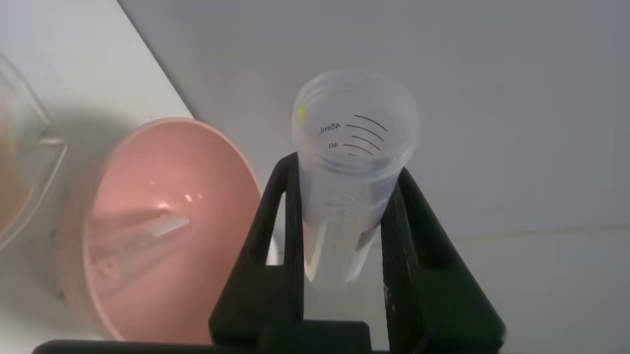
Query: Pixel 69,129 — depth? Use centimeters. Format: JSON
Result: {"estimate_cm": 20.7}
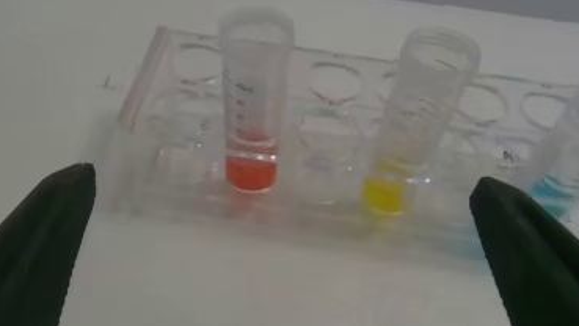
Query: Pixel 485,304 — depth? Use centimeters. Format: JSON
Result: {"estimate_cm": 27.7}
